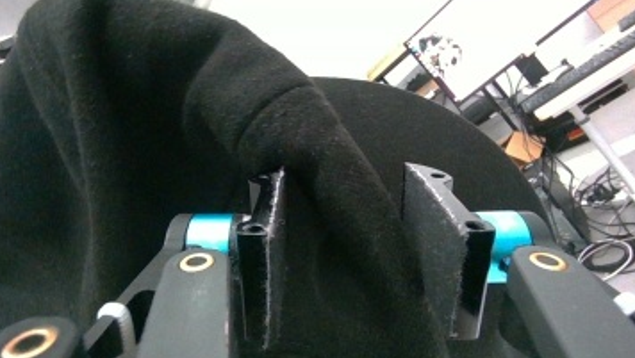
How much deeper does point (6, 2) sit in the image than point (530, 29)?
a. 2.7 metres b. 1.3 metres c. 5.8 metres
b. 1.3 metres
How far does point (387, 13) lie from the point of view of this shot?
a. 1.7 metres b. 1.0 metres c. 5.4 metres d. 3.1 metres
d. 3.1 metres
Any idea how far point (387, 13) is from point (530, 29)?
a. 4.9 metres b. 1.8 metres c. 3.0 metres d. 8.1 metres
b. 1.8 metres
How far does point (330, 57) lie from the point of view of this shot?
a. 12.4 metres b. 8.1 metres c. 3.5 metres d. 5.3 metres
c. 3.5 metres
I'm wondering how far point (6, 2) is from point (330, 57).
a. 2.5 metres b. 4.5 metres c. 8.1 metres d. 14.6 metres
a. 2.5 metres
From this vantage point, how far off is point (603, 31)?
a. 3.3 metres b. 0.7 metres c. 2.0 metres d. 1.2 metres
c. 2.0 metres
When you look at this photo, can you tell me which of the two, point (132, 72) or point (382, 29), is positioned farther away from the camera that took it?
a. point (132, 72) b. point (382, 29)
b. point (382, 29)
